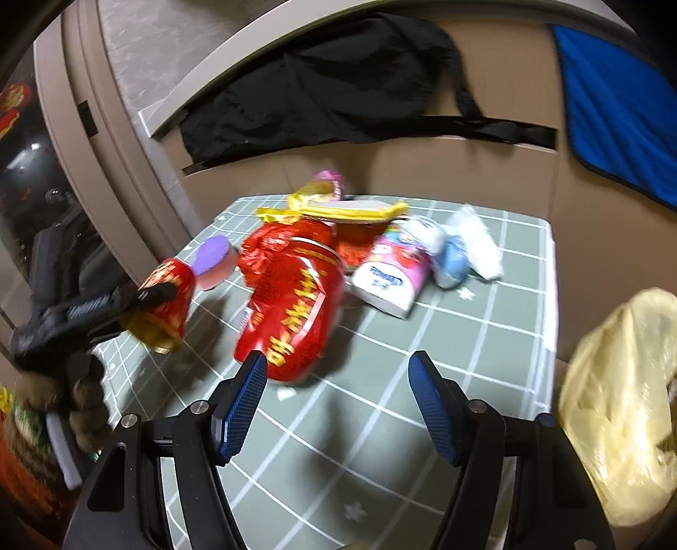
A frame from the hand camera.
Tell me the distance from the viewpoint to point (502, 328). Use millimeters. 179mm.
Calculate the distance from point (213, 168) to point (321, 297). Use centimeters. 57.6cm.
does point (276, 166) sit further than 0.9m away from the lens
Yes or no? No.
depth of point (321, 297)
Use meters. 0.179m.
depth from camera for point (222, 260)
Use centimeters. 32.4cm.
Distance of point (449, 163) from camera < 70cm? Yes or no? Yes.
